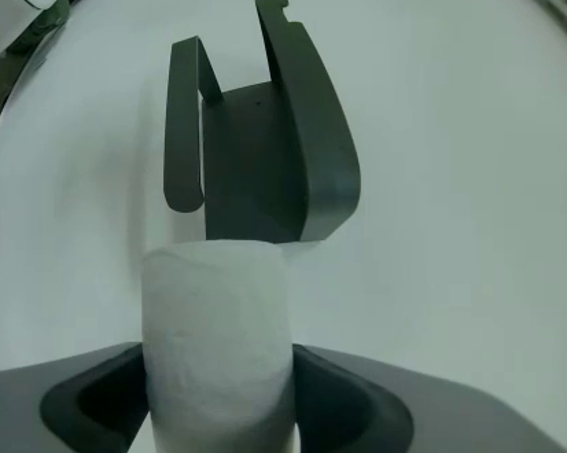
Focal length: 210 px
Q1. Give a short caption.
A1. Gripper holding a white roll near a dark holder

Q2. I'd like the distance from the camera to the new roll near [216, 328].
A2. 2.4 inches.

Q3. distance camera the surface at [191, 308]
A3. About 2.4 inches.

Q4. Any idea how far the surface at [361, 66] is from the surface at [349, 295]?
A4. I'd say 10.0 inches.

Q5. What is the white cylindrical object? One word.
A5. roll

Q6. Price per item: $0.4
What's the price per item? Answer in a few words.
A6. $0.4

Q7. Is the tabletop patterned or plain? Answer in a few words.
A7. plain, no pattern

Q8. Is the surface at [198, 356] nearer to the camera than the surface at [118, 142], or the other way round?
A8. The surface at [198, 356] is nearer the lens.

